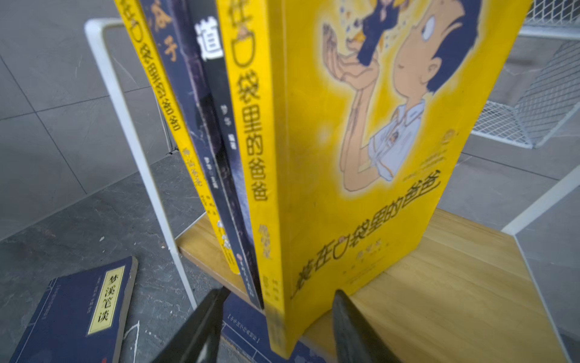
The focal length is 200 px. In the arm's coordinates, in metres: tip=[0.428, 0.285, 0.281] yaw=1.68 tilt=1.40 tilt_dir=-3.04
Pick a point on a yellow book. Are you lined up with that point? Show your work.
Yellow book: at (178, 127)
Going straight down, the gripper lands at: (274, 298)
Error right in the image ≈ -0.055 m
Error up in the image ≈ 0.056 m
Image right, in the arm's axes = (cos(yaw), sin(yaw)) = (cos(1.68), sin(1.68)) = (-0.109, 0.994)
Image up, in the arm's axes = (-sin(yaw), cos(yaw)) = (-0.994, -0.109)
Move = error right × image right + error up × image up = -0.055 × (-0.109, 0.994) + 0.056 × (-0.994, -0.109) = (-0.050, -0.061) m
New position = tip + move = (0.428, 0.285) + (-0.050, -0.061) = (0.378, 0.224) m
Distance to move = √((-0.050)² + (-0.061)²) = 0.079 m
Lined up (within 0.02 m)? 0.079 ≥ 0.02, so no
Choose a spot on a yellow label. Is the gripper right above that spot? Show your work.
Yellow label: at (103, 315)
Going straight down, the gripper lands at: (274, 298)
Error right in the image ≈ -0.236 m
Error up in the image ≈ 0.089 m, after correcting for the viewing angle (in raw pixels, the point is below the landing spot)
Image right, in the arm's axes = (cos(yaw), sin(yaw)) = (cos(1.68), sin(1.68)) = (-0.109, 0.994)
Image up, in the arm's axes = (-sin(yaw), cos(yaw)) = (-0.994, -0.109)
Move = error right × image right + error up × image up = -0.236 × (-0.109, 0.994) + 0.089 × (-0.994, -0.109) = (-0.063, -0.244) m
New position = tip + move = (0.428, 0.285) + (-0.063, -0.244) = (0.365, 0.041) m
Distance to move = √((-0.063)² + (-0.244)²) = 0.252 m
Lined up (within 0.02 m)? 0.252 ≥ 0.02, so no
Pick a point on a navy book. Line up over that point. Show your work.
Navy book: at (75, 327)
Going straight down, the gripper lands at: (274, 298)
Error right in the image ≈ -0.267 m
Error up in the image ≈ 0.076 m, after correcting for the viewing angle (in raw pixels, the point is below the landing spot)
Image right, in the arm's axes = (cos(yaw), sin(yaw)) = (cos(1.68), sin(1.68)) = (-0.109, 0.994)
Image up, in the arm's axes = (-sin(yaw), cos(yaw)) = (-0.994, -0.109)
Move = error right × image right + error up × image up = -0.267 × (-0.109, 0.994) + 0.076 × (-0.994, -0.109) = (-0.046, -0.274) m
New position = tip + move = (0.428, 0.285) + (-0.046, -0.274) = (0.382, 0.011) m
Distance to move = √((-0.046)² + (-0.274)²) = 0.278 m
Lined up already (within 0.02 m)? 0.278 ≥ 0.02, so no
